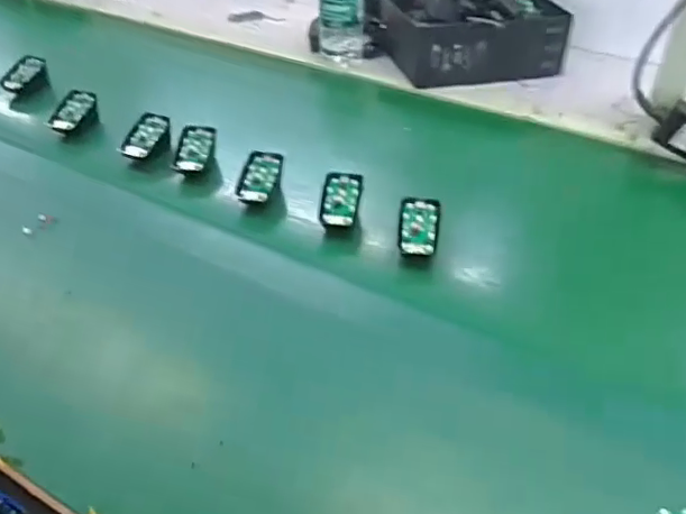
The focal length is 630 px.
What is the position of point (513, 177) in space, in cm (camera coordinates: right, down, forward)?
(29.9, -13.9, 109.9)

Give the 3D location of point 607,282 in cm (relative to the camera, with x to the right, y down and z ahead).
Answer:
(44.4, 4.2, 104.7)

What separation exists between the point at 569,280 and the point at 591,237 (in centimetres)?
9.8

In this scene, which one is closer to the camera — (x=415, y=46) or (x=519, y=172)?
(x=415, y=46)

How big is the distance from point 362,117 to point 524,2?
322 millimetres

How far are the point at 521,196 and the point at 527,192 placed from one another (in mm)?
19

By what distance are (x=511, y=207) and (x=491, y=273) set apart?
0.134 meters

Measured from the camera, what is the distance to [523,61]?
93.7cm

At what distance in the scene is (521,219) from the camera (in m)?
1.129

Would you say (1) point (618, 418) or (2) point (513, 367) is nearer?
(1) point (618, 418)

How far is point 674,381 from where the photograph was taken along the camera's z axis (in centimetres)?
102.1

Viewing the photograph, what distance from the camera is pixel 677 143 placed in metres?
0.733

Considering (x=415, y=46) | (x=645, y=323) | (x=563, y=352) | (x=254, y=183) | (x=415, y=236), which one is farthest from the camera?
(x=563, y=352)

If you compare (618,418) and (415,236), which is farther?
(618,418)

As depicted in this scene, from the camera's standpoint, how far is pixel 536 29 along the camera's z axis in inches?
36.38

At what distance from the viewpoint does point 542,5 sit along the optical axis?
3.364ft

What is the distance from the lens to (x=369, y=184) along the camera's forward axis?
1147 mm

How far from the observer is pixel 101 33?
4.582ft

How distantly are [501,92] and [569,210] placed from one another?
9.45 inches

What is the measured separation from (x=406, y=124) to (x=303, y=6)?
1.088 feet

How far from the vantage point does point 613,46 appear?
1.023 metres

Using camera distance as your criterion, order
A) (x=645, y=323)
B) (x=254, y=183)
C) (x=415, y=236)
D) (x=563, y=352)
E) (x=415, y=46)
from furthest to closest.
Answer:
1. (x=563, y=352)
2. (x=645, y=323)
3. (x=415, y=46)
4. (x=254, y=183)
5. (x=415, y=236)

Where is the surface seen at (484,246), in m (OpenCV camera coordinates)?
(0.271, -0.021, 1.199)
